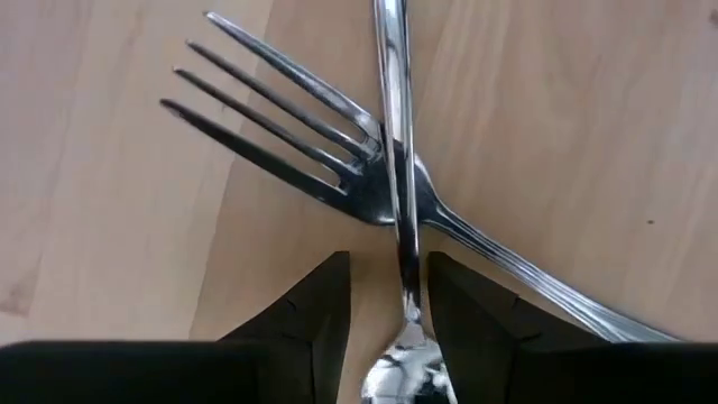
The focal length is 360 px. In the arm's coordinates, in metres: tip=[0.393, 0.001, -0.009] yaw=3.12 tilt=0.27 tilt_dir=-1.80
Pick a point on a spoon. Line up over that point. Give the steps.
Spoon: pixel (395, 192)
Where the gripper would land: (395, 269)
Gap right in the picture: about -0.001 m
Gap up in the picture: about 0.023 m
Picture right, in the arm's axes = (cos(yaw), sin(yaw)) = (cos(3.12), sin(3.12)) = (-1.000, 0.022)
Picture up, in the arm's axes = (-sin(yaw), cos(yaw)) = (-0.022, -1.000)
Move = gap right * picture right + gap up * picture up = -0.001 * (-1.000, 0.022) + 0.023 * (-0.022, -1.000) = (0.000, -0.023) m
Goal = tip + move = (0.393, 0.001) + (0.000, -0.023) = (0.393, -0.022) m
Length of the move = sqrt(0.000^2 + (-0.023)^2) = 0.023 m
Already lined up (within 0.02 m)? 0.023 >= 0.02, so no
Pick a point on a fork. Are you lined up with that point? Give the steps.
Fork: pixel (368, 193)
Where the gripper would land: (395, 269)
Gap right in the picture: about -0.008 m
Gap up in the picture: about 0.023 m
Picture right, in the arm's axes = (cos(yaw), sin(yaw)) = (cos(3.12), sin(3.12)) = (-1.000, 0.022)
Picture up, in the arm's axes = (-sin(yaw), cos(yaw)) = (-0.022, -1.000)
Move = gap right * picture right + gap up * picture up = -0.008 * (-1.000, 0.022) + 0.023 * (-0.022, -1.000) = (0.007, -0.023) m
Goal = tip + move = (0.393, 0.001) + (0.007, -0.023) = (0.400, -0.022) m
Length of the move = sqrt(0.007^2 + (-0.023)^2) = 0.024 m
Lined up (within 0.02 m)? 0.024 >= 0.02, so no
